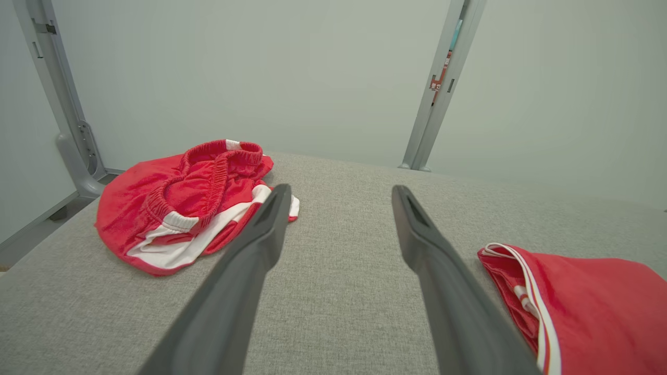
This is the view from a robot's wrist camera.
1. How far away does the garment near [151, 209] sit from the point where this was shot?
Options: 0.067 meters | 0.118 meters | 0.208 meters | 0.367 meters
0.208 meters
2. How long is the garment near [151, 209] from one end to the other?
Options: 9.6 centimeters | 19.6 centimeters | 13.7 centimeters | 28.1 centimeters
19.6 centimeters
